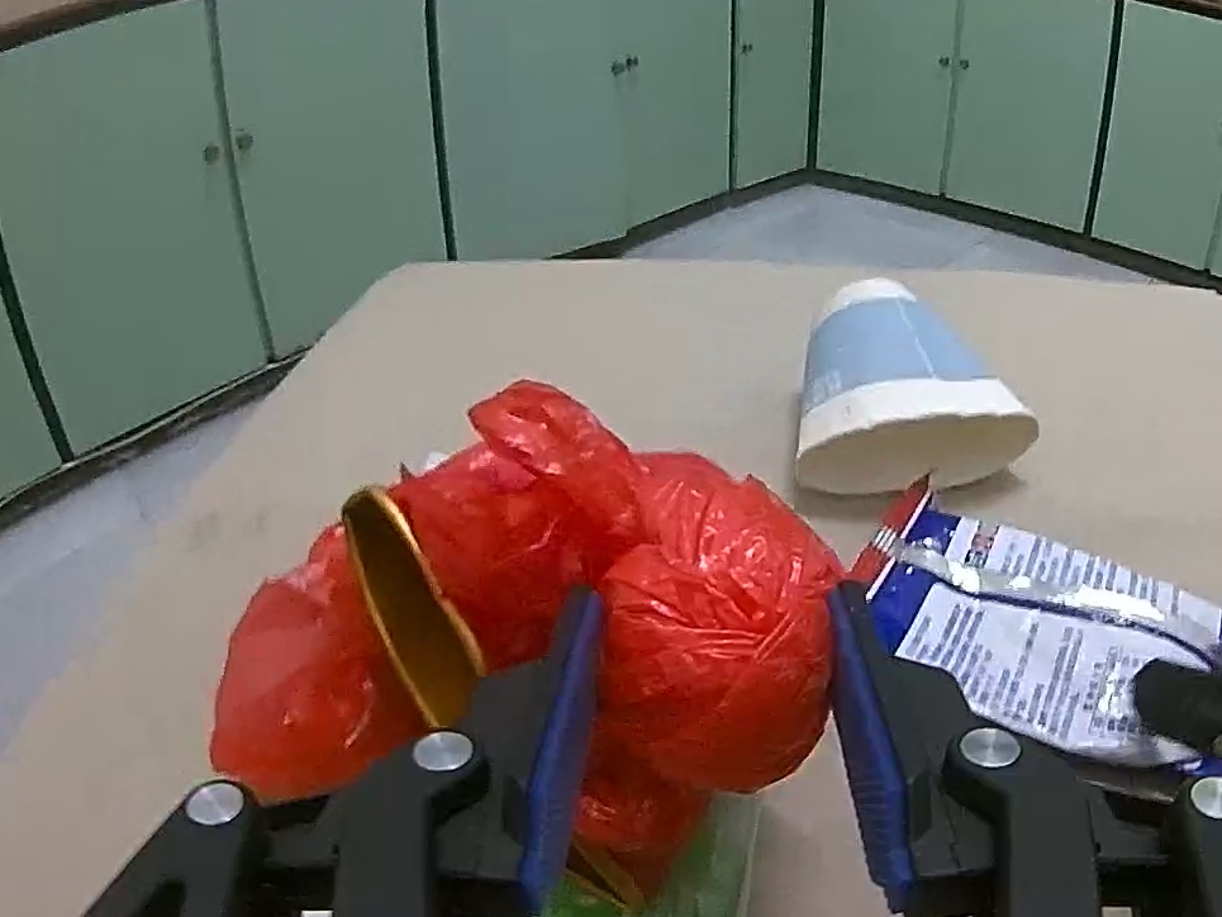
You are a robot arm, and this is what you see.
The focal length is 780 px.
Give the 3D distance separating the red plastic bag at column 308, row 703 and the paper cup at column 899, row 400.
0.192 metres
Grasp planning: width of the paper cup?
0.076 metres
